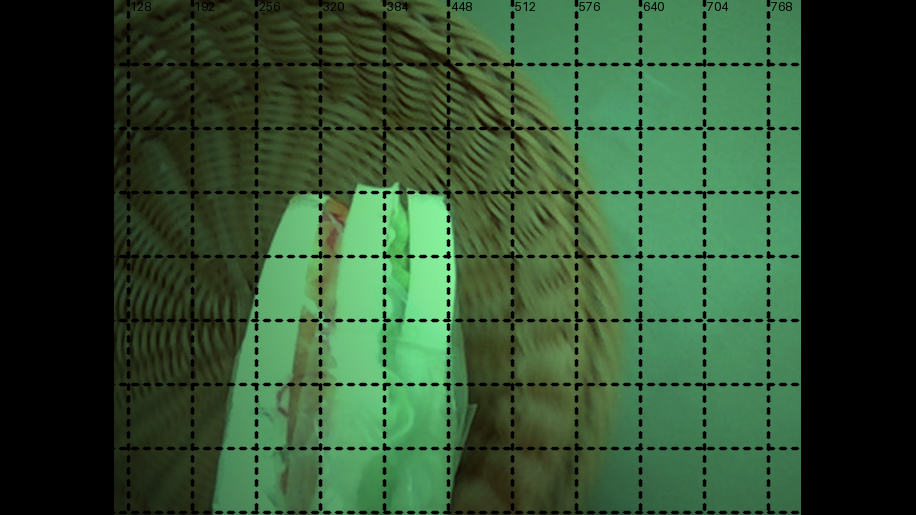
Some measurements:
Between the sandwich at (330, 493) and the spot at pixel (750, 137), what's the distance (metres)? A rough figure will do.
roughly 0.25 meters
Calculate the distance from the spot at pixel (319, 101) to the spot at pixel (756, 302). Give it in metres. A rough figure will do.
About 0.20 meters, straight-line.
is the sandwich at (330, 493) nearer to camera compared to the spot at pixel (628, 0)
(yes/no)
Yes
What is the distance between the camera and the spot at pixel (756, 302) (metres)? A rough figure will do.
The camera is 0.31 meters from the spot at pixel (756, 302).
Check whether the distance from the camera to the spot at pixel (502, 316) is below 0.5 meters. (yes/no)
Yes
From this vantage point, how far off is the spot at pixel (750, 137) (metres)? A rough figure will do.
The depth is 0.31 meters.
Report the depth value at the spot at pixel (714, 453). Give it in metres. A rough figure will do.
Its depth is about 0.30 meters.
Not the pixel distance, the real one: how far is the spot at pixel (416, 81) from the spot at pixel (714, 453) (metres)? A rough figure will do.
About 0.20 meters, straight-line.
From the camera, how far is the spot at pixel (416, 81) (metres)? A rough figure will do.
It's 0.29 meters away.
